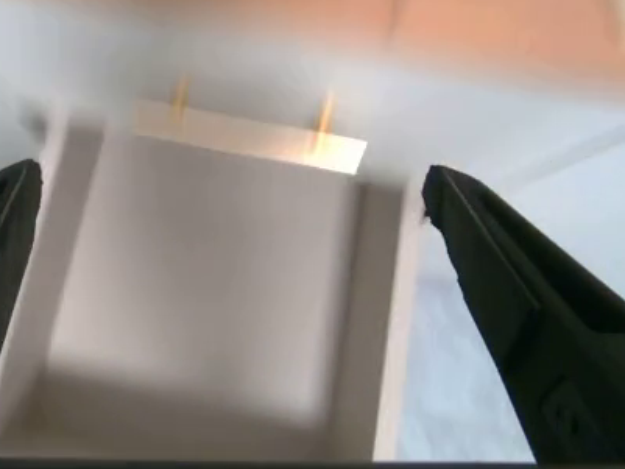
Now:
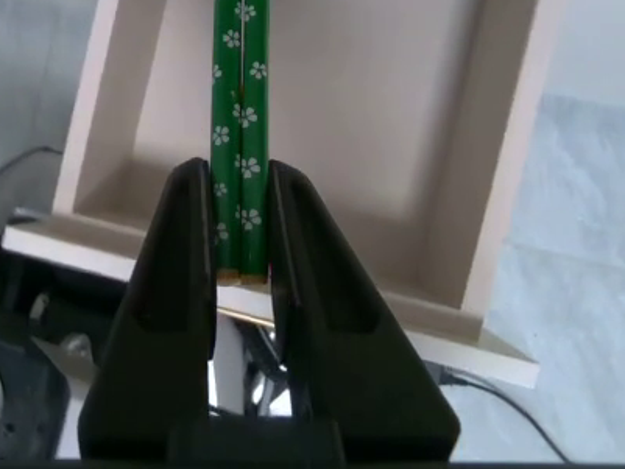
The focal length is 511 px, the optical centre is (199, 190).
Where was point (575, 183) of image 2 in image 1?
[462, 349]
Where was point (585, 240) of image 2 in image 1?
[477, 404]
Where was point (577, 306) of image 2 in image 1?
out of view
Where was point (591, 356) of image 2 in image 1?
out of view
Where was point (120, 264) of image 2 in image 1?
out of view
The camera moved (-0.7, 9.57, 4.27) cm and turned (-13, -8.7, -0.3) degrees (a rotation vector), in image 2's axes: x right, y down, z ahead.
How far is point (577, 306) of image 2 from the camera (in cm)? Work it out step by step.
Match in image 1: out of view, so can't triangulate
Depth by eye ≈ 82.1 cm
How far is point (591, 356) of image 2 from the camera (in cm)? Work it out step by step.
Match in image 1: out of view, so can't triangulate
Depth by eye ≈ 82.1 cm
